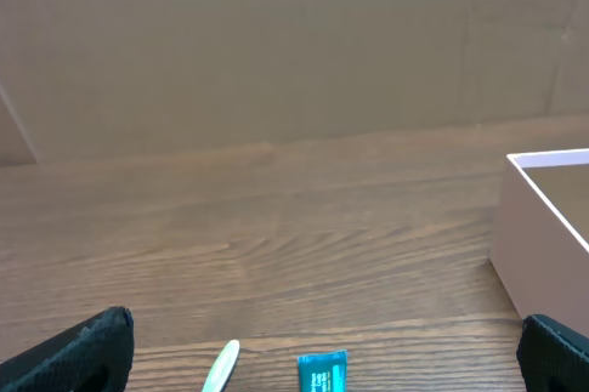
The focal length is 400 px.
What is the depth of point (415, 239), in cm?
38.3
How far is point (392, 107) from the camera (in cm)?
59.9
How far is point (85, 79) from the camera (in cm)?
55.1
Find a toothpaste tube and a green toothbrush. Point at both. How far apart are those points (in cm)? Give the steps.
Toothpaste tube: at (321, 367), depth ~ 26.2 cm
Green toothbrush: at (224, 364), depth ~ 27.0 cm
Difference across the image ~ 6.7 cm
Depth difference = 27.0 - 26.2 = 0.8 cm
Total distance = sqrt(difference across the image**2 + depth difference**2) = sqrt(6.7**2 + 0.8**2) = 6.7 cm
